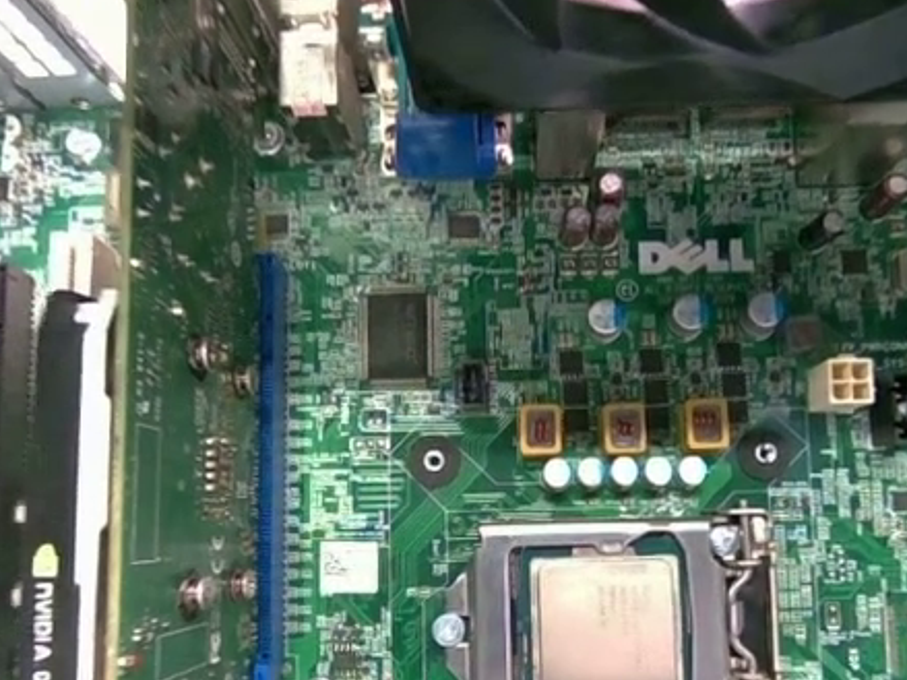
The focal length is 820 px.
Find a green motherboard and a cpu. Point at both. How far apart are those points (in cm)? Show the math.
Green motherboard: pixel (800, 319), depth ≈ 18.3 cm
Cpu: pixel (604, 625), depth ≈ 17.8 cm
Difference across the image ≈ 8.1 cm
Depth difference = 18.3 - 17.8 = 0.5 cm
Straight-line distance = sqrt(difference across the image^2 + depth difference^2) = sqrt(8.1^2 + 0.5^2) = 8.1 cm
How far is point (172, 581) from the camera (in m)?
0.13
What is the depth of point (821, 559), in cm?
18.3
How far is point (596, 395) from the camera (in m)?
0.19
